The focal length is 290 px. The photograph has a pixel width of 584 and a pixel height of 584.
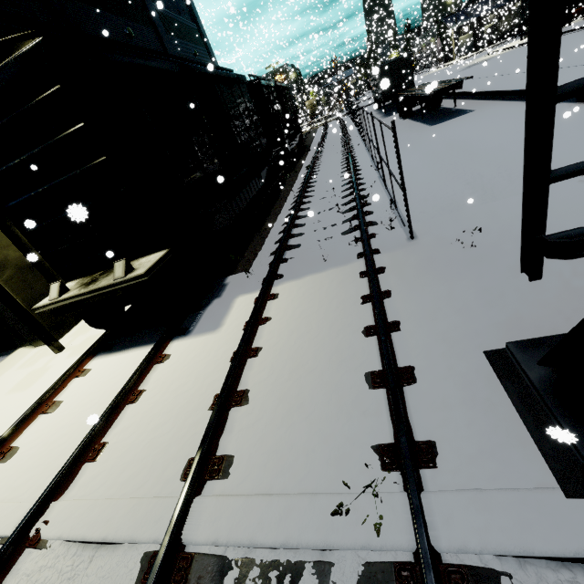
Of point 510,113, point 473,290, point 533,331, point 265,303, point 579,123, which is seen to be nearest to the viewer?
point 533,331

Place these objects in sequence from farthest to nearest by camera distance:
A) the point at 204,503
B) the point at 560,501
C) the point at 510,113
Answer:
the point at 510,113, the point at 204,503, the point at 560,501

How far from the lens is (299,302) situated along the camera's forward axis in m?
5.18

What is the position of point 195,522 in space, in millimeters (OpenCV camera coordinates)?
(-879, 2104, 2666)

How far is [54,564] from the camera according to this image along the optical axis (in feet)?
9.62

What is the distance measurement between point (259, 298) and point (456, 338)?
3.28m

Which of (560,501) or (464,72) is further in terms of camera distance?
(464,72)

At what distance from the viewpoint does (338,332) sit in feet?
13.6

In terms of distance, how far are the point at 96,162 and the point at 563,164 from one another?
1003cm

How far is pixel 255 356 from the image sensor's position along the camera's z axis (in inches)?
172

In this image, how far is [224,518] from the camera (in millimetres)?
2604

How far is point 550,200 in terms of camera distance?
501 cm

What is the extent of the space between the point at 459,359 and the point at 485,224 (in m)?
3.21

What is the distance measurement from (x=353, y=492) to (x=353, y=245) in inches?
188

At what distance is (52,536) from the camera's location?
3.10m

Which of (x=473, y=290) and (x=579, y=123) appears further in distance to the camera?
(x=579, y=123)

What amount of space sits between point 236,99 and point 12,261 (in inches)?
369

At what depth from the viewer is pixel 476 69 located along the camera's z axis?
102ft

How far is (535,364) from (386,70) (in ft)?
99.4

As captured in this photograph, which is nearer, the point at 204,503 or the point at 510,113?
the point at 204,503

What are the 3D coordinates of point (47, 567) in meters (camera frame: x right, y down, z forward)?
(-2.44, 2.75, 2.92)

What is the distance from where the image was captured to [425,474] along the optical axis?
2.36 metres

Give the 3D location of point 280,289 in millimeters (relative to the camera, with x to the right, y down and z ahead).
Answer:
(-228, -46, 5828)
